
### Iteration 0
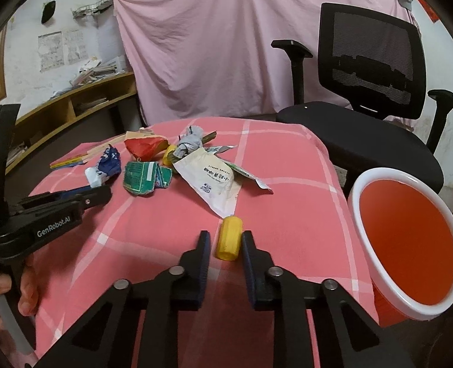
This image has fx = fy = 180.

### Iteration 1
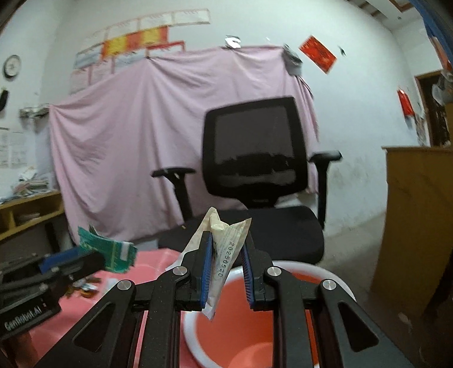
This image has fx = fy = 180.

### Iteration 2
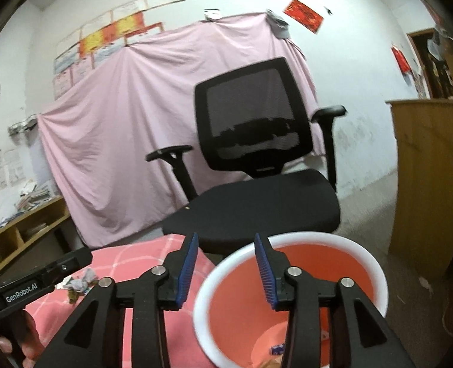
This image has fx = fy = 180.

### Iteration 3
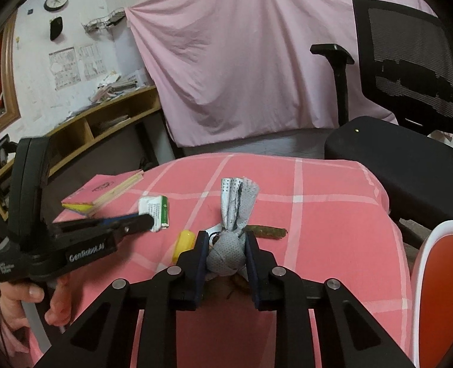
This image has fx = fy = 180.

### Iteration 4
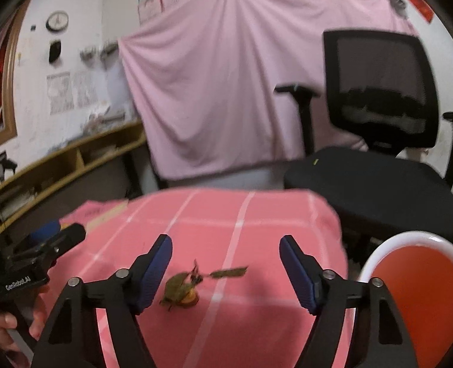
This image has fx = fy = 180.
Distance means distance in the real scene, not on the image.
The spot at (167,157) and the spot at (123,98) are 23.0 in apart.
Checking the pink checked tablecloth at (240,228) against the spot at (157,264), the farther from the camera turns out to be the pink checked tablecloth at (240,228).
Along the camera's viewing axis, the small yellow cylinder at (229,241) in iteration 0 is 4.4 in out.
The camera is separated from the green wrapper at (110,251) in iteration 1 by 4.9 in.
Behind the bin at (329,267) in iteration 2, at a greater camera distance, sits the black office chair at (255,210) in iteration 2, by 7.5 in.
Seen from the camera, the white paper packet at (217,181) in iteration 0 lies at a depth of 6.4 in.
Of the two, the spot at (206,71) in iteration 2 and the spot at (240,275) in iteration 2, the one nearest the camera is the spot at (240,275) in iteration 2.
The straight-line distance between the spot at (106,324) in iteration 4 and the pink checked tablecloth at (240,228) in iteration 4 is 7.9 in.
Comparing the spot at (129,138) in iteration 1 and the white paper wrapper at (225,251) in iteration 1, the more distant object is the spot at (129,138) in iteration 1.
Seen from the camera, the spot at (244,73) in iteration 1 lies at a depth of 42.4 in.
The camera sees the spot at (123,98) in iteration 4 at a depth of 41.6 in.
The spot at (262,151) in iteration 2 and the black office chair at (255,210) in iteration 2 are 13.9 in apart.
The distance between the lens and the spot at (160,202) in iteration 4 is 13.4 in.
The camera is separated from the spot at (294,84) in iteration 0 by 21.1 in.
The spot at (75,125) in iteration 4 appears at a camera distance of 33.6 in.
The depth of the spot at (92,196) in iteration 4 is 39.4 in.
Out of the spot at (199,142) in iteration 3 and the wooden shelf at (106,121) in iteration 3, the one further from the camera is the spot at (199,142) in iteration 3.
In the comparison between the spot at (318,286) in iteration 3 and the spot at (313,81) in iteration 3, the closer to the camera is the spot at (318,286) in iteration 3.
